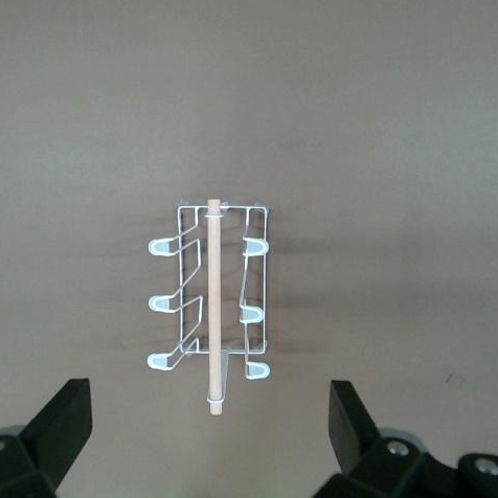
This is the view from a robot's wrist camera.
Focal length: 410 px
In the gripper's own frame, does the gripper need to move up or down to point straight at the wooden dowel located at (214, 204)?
up
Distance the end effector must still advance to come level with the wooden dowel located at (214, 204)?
28.1 centimetres
